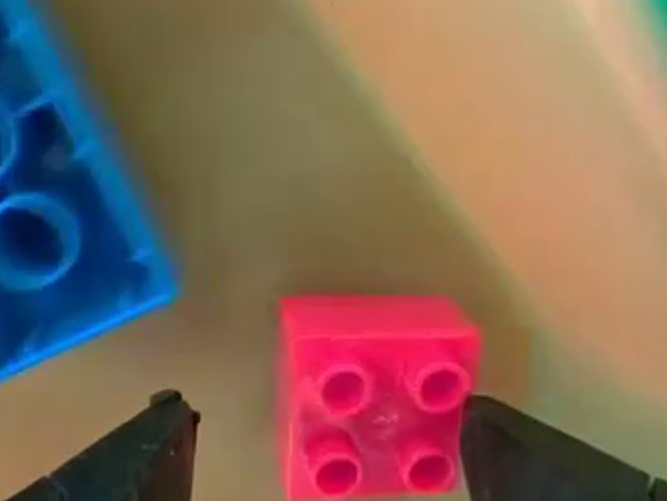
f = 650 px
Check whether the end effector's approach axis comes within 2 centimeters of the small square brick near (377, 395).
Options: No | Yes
Yes
